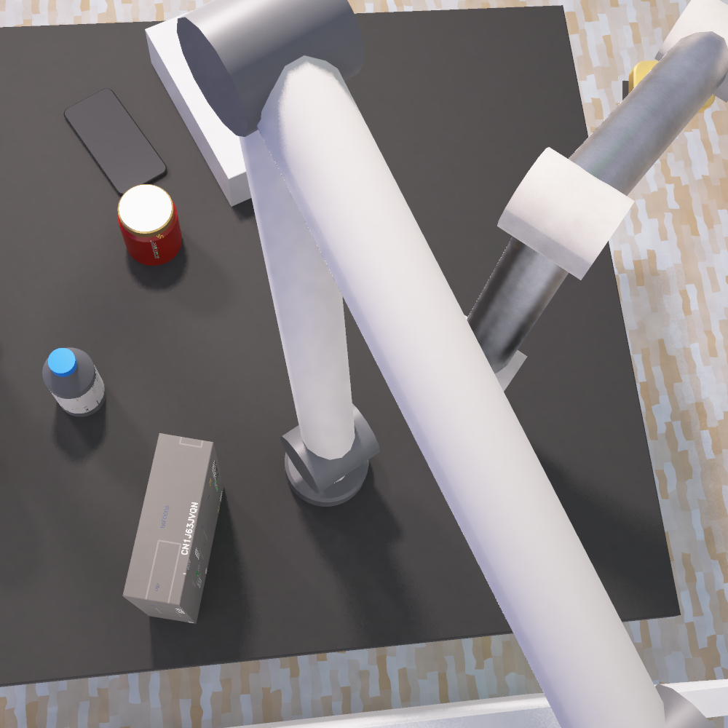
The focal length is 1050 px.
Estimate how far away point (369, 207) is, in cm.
59.4
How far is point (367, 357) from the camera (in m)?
1.336
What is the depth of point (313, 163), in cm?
59.6
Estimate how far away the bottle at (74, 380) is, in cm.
117.6
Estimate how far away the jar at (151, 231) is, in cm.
138.3
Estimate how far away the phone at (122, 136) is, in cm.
141.3
